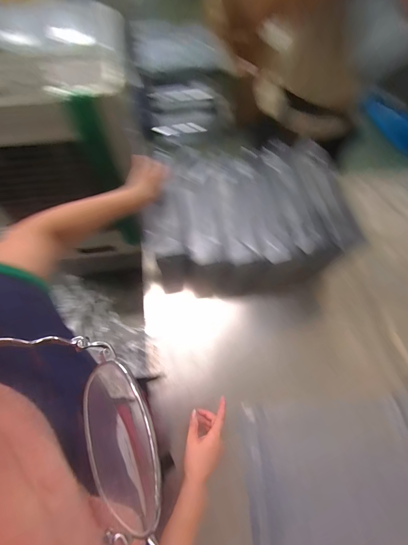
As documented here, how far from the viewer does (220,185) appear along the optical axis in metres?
0.674

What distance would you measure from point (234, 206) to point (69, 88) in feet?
1.634

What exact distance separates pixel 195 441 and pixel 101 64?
816mm

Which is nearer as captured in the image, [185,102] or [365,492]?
[365,492]

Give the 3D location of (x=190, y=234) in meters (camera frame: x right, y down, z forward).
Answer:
(-0.035, -0.098, 0.661)

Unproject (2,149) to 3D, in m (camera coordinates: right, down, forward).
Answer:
(-0.511, -0.313, 0.647)

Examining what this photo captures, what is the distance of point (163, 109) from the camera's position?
1700 mm

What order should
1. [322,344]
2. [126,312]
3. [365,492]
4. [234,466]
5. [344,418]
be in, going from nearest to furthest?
[234,466] → [365,492] → [344,418] → [322,344] → [126,312]

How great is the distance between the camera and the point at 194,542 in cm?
52.9

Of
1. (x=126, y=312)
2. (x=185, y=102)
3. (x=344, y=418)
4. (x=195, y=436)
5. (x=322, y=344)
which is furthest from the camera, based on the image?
(x=185, y=102)

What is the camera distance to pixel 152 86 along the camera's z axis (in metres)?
1.428

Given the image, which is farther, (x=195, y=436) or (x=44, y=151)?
(x=44, y=151)

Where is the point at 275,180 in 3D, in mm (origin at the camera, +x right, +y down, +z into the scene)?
(193, -249, 689)

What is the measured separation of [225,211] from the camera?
69.7 cm

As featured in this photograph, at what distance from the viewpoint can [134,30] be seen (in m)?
0.880

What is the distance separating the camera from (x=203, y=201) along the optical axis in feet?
2.204

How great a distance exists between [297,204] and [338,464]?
75.0 cm

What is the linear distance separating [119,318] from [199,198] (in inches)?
40.40

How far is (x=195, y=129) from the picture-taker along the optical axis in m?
1.796

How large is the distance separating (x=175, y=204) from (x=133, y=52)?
0.869 m

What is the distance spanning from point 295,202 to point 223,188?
21.4 centimetres

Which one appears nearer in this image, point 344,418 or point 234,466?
point 234,466

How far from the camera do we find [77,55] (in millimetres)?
546
